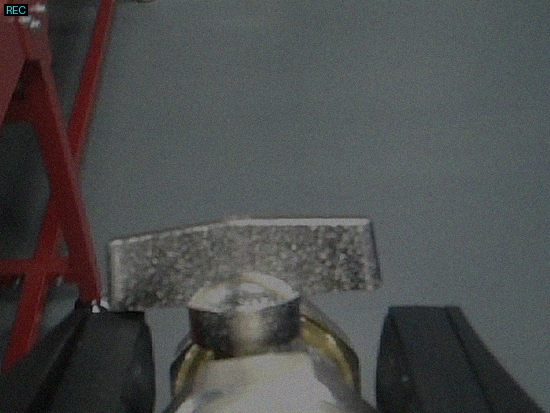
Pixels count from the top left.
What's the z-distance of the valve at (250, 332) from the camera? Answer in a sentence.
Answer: The valve at (250, 332) sits 0.4 ft from the camera.
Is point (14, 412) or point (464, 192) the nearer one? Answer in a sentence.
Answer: The nearer to the camera, of point (14, 412) and point (464, 192), is point (14, 412).
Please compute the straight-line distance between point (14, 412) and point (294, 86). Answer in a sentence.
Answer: The segment joining point (14, 412) and point (294, 86) has a length of 6.4 ft.
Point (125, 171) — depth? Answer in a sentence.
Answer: Seen from the camera, point (125, 171) lies at a depth of 5.6 ft.
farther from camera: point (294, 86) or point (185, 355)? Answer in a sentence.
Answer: From the camera's viewpoint, the farther of point (294, 86) and point (185, 355) is point (294, 86).
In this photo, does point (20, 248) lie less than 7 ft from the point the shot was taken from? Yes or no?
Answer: Yes
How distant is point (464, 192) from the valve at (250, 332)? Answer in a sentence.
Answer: Between the valve at (250, 332) and point (464, 192), the distance is 5.5 ft.
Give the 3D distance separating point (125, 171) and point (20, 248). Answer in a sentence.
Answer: The estimated distance from point (20, 248) to point (125, 171) is 1.1 ft.
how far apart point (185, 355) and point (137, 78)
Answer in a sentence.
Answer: The actual distance between point (185, 355) and point (137, 78) is close to 6.4 ft.
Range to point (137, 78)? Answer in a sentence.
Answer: The camera is separated from point (137, 78) by 6.5 ft.
